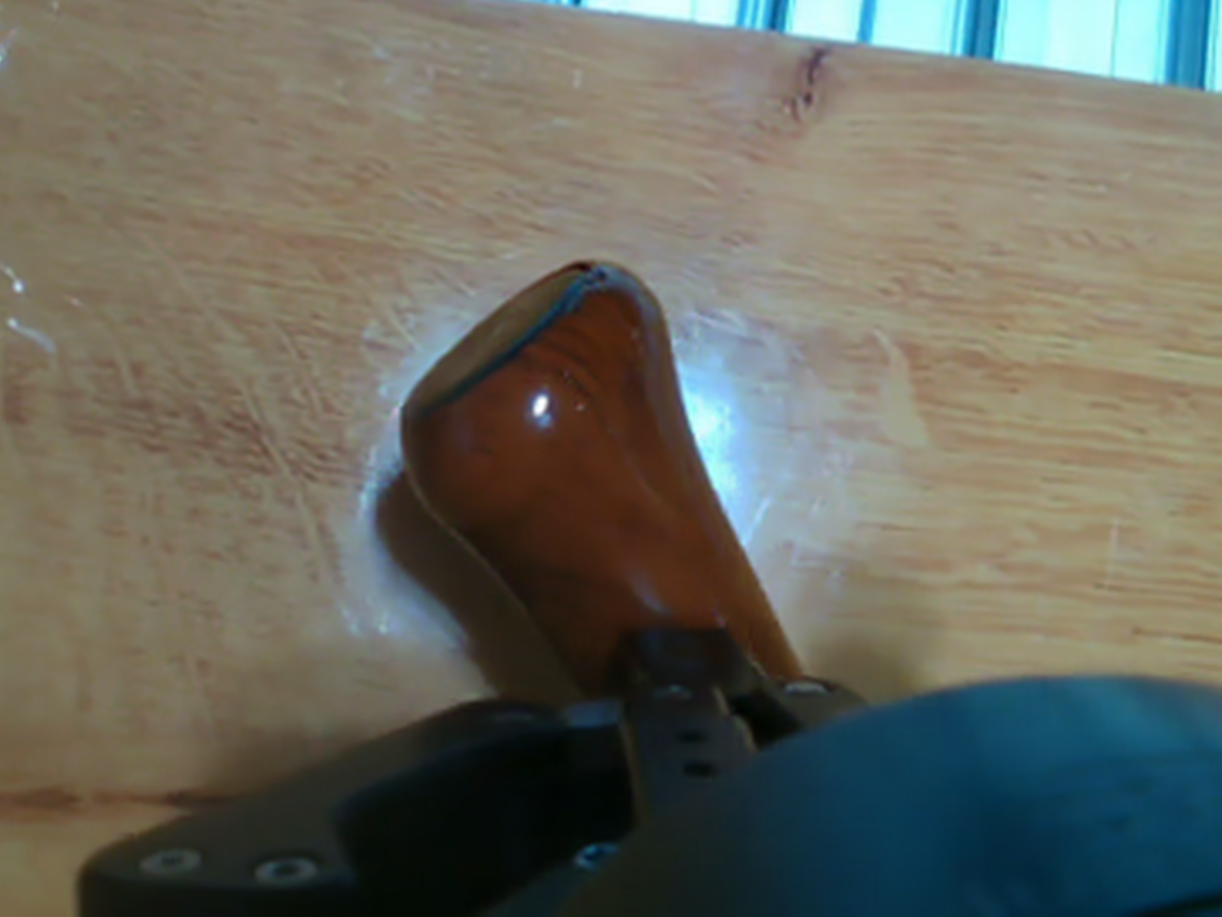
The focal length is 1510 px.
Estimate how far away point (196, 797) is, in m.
0.30
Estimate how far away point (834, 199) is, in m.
0.32
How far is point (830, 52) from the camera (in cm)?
33.1
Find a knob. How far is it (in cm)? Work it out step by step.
Position in the image: (555, 468)
Opposite edges: (476, 550), (702, 463)
Apparent span = sqrt((702 - 476)^2 + (550 - 463)^2) = 242 px
Real span ≈ 3.4 cm
Depth = focal length * real span / apparent span = 1510 * 3.4 / 242 = 21.2 cm
